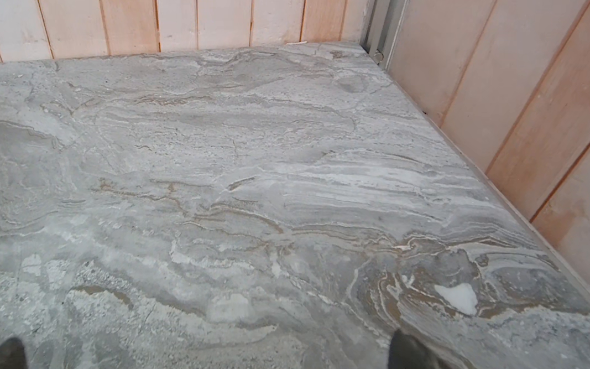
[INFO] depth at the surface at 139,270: 218 mm
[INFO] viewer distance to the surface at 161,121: 324 mm
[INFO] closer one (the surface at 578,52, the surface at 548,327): the surface at 548,327
